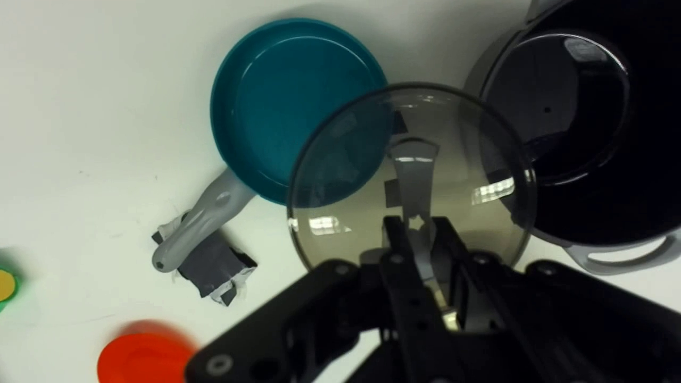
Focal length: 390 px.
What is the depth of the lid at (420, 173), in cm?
17.5
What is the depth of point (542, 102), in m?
0.238
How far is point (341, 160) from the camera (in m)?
0.178
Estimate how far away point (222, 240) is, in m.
0.286
